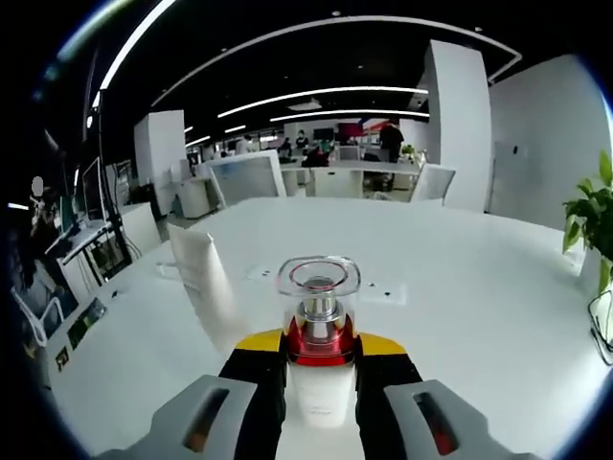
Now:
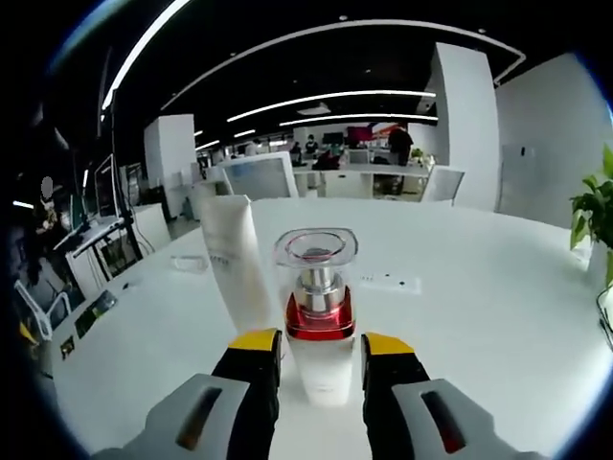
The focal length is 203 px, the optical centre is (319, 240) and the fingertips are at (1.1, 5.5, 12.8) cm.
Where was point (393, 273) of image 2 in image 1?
[381, 281]
